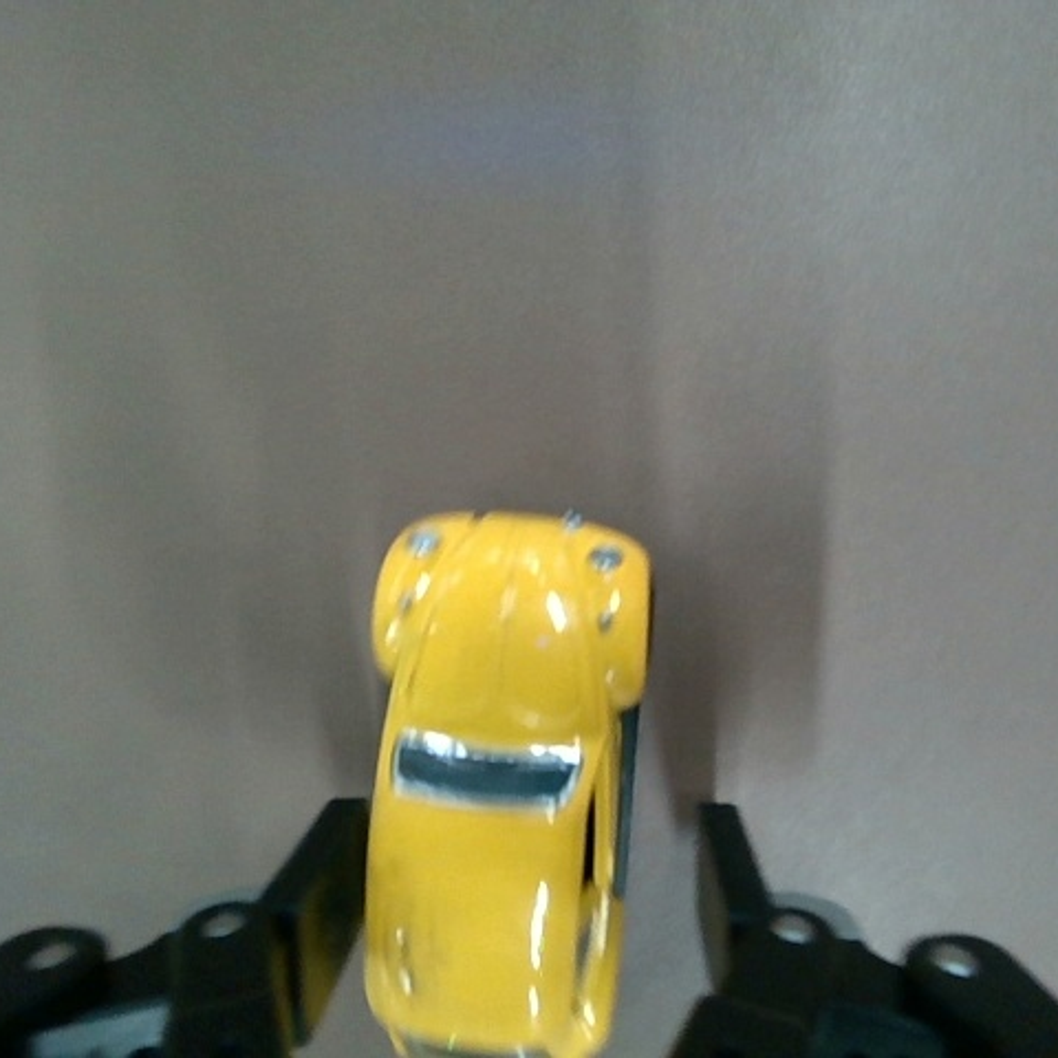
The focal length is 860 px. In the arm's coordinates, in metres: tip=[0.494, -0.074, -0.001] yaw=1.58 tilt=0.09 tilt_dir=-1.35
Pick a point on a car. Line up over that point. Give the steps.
Car: pixel (512, 748)
Where the gripper would land: (537, 842)
Offset right in the image ≈ 0.002 m
Offset up in the image ≈ 0.033 m
Image right, in the arm's axes = (cos(yaw), sin(yaw)) = (cos(1.58), sin(1.58)) = (-0.009, 1.000)
Image up, in the arm's axes = (-sin(yaw), cos(yaw)) = (-1.000, -0.009)
Move = offset right · image right + offset up · image up = 0.002 · (-0.009, 1.000) + 0.033 · (-1.000, -0.009) = (-0.033, 0.002) m
New position = tip + move = (0.494, -0.074) + (-0.033, 0.002) = (0.461, -0.072) m
Distance to move = √((-0.033)² + 0.002²) = 0.033 m
Lined up to begin with (within 0.02 m)? 0.033 ≥ 0.02, so no
